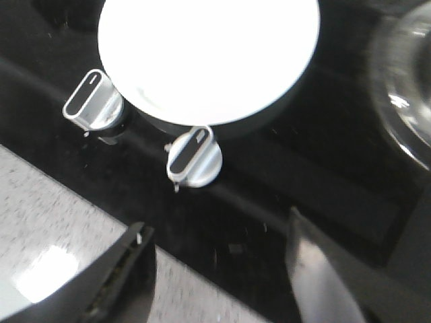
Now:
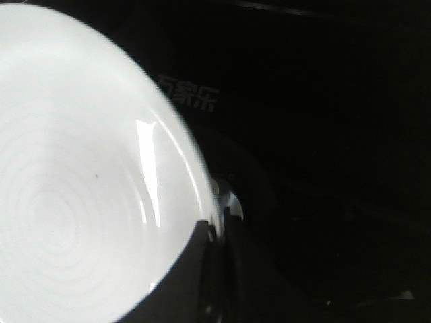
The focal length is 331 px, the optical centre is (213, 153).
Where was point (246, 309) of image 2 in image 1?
on the gripper
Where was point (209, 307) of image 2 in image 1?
on the gripper
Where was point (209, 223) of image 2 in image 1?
on the gripper
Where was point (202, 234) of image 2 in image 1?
on the gripper
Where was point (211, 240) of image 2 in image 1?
on the gripper
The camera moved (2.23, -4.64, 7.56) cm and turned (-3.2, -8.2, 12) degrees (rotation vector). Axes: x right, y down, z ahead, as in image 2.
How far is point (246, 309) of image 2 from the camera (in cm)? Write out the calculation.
In image 1: it moves with the camera, so can't triangulate
Depth: about 6.4 cm
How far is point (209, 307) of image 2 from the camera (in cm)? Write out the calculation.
In image 1: it moves with the camera, so can't triangulate
Depth: about 6.6 cm
